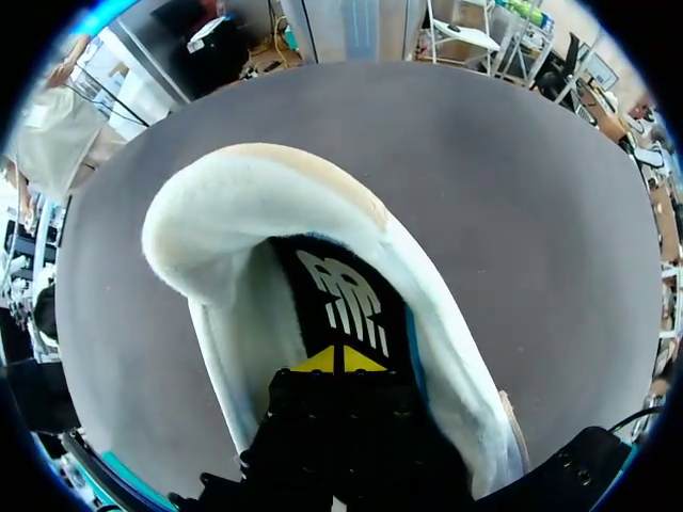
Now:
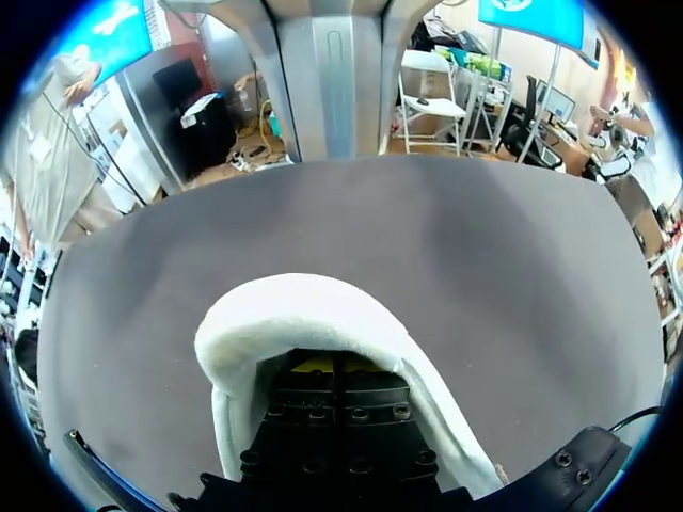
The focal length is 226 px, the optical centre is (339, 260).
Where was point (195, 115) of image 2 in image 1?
[203, 39]
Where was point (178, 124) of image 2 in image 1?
[184, 50]
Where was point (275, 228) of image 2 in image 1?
[287, 124]
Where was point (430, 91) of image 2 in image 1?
[463, 20]
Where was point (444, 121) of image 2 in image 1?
[476, 50]
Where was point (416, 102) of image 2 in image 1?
[447, 28]
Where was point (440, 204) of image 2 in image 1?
[463, 113]
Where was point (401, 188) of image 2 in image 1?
[423, 92]
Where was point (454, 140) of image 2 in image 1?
[485, 70]
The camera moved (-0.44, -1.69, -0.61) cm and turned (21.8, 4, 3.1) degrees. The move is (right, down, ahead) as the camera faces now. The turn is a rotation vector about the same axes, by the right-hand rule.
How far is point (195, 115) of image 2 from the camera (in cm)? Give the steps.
Match in image 1: (203, 39)
Lens distortion: too large to triangulate
Estimated depth ≈ 116.9 cm
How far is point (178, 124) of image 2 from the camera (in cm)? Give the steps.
Match in image 1: (184, 50)
Lens distortion: too large to triangulate
Estimated depth ≈ 116.6 cm
